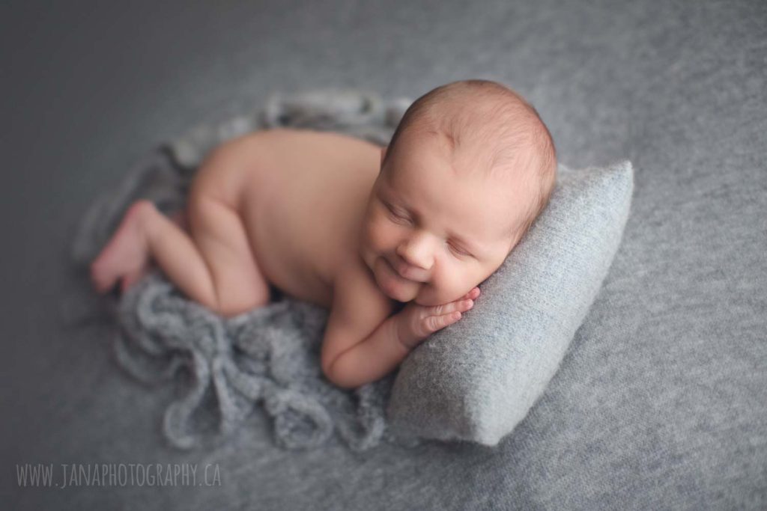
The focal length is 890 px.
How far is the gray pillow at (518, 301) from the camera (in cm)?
45.2
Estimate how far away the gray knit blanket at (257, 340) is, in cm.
56.3
